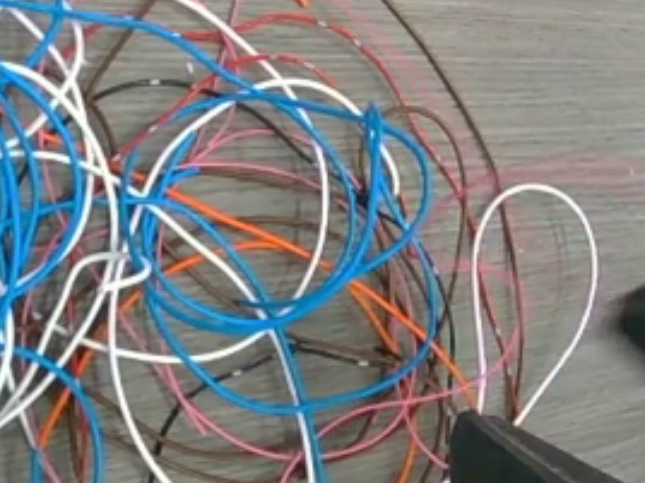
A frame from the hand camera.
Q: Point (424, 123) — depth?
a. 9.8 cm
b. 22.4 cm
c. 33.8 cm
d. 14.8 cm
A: c
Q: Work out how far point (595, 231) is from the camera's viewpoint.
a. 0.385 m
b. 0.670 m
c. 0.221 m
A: a
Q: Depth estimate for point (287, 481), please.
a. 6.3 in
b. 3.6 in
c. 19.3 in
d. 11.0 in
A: d
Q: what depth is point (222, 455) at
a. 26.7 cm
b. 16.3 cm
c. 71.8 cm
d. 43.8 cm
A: a
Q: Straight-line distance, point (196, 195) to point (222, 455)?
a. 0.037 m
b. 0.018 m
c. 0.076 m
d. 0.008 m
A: c
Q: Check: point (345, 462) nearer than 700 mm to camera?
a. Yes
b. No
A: a
